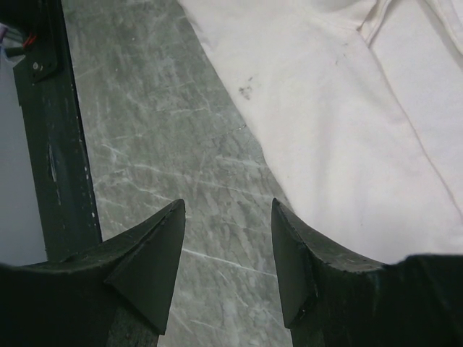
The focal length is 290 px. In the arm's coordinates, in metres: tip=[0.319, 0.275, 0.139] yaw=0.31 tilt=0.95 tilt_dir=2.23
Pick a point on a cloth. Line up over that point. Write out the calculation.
Cloth: at (357, 130)
Going straight down, the gripper lands at: (290, 191)
Offset right in the image ≈ 0.057 m
Offset up in the image ≈ 0.052 m
Image right, in the arm's axes = (cos(yaw), sin(yaw)) = (cos(0.31), sin(0.31)) = (0.952, 0.305)
Image up, in the arm's axes = (-sin(yaw), cos(yaw)) = (-0.305, 0.952)
Move = offset right · image right + offset up · image up = 0.057 · (0.952, 0.305) + 0.052 · (-0.305, 0.952) = (0.038, 0.067) m
New position = tip + move = (0.319, 0.275) + (0.038, 0.067) = (0.357, 0.342) m
Distance to move = √(0.038² + 0.067²) = 0.077 m
Lined up before the move (within 0.02 m)? 0.077 ≥ 0.02, so no
